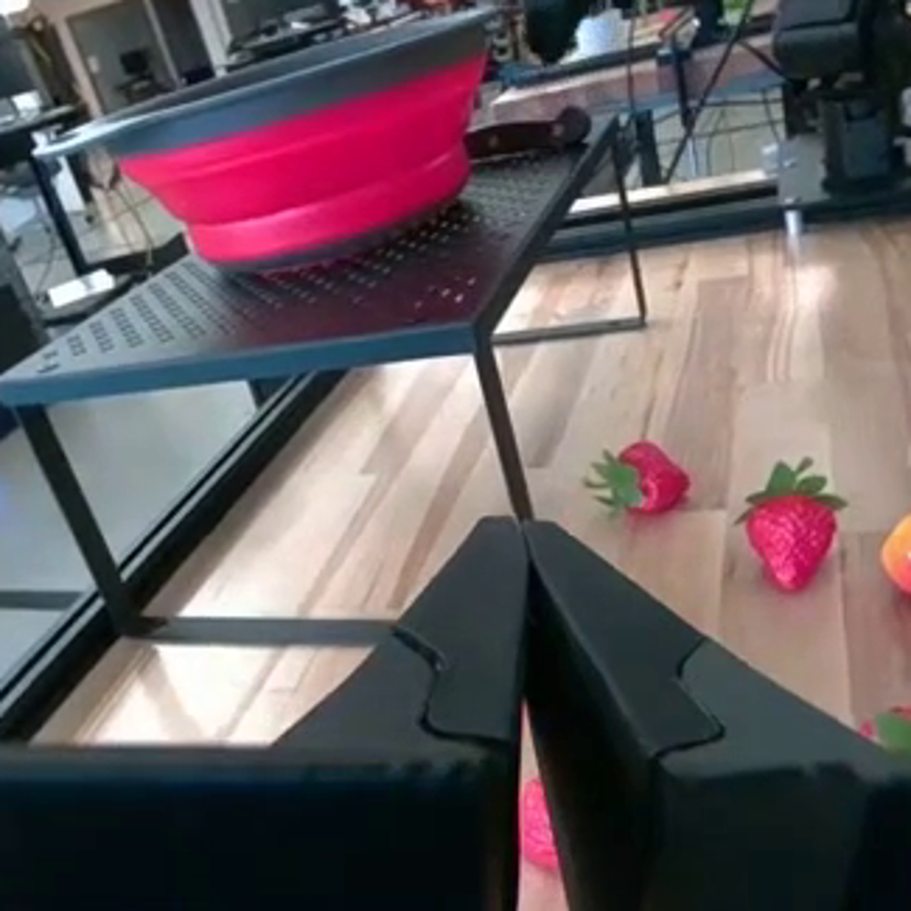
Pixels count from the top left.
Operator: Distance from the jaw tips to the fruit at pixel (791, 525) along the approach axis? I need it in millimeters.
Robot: Roughly 220 millimeters
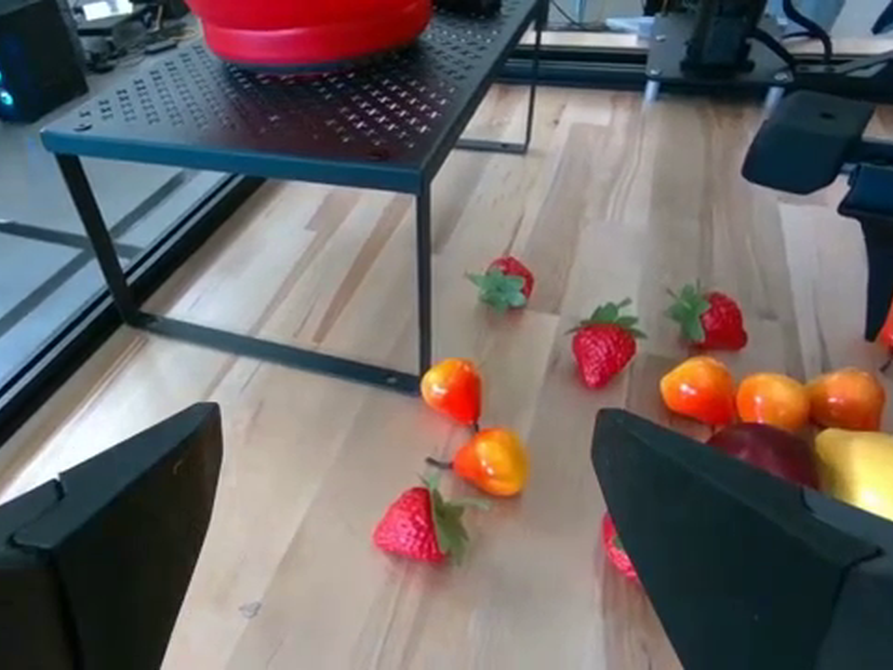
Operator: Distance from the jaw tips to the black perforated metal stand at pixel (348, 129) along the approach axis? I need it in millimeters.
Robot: Roughly 208 millimeters
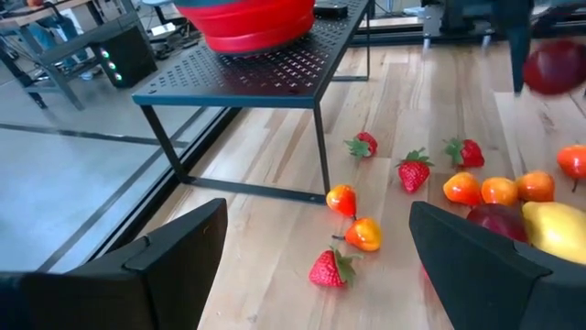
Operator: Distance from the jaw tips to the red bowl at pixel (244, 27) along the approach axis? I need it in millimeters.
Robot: Roughly 251 millimeters
